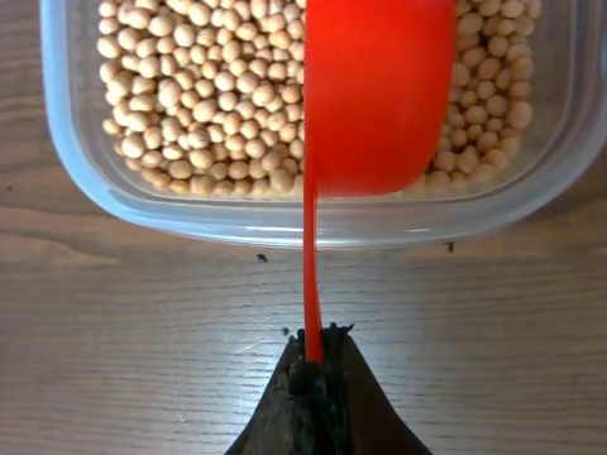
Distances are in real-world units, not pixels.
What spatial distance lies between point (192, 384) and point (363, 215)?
0.144 meters

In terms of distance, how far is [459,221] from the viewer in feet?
0.353

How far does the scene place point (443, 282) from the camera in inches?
6.88

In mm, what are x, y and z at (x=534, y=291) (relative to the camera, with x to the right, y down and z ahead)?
(95, 26, 167)

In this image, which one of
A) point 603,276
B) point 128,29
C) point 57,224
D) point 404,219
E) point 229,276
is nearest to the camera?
point 404,219

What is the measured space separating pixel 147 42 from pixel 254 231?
7.3cm

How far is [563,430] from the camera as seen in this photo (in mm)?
168

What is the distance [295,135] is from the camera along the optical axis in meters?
0.139

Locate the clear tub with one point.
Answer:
(162,207)

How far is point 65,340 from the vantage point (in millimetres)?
223

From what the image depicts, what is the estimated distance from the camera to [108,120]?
0.135 meters

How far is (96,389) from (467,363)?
18.9cm

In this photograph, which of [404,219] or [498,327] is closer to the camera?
[404,219]

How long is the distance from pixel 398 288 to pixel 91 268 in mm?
157

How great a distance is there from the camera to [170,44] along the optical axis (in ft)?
0.439

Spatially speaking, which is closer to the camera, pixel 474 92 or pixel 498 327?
pixel 474 92

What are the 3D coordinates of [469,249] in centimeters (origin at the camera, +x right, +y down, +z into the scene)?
(7.0, 0.9, 17.1)

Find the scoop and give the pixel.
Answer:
[377,87]

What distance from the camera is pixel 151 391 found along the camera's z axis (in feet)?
0.699
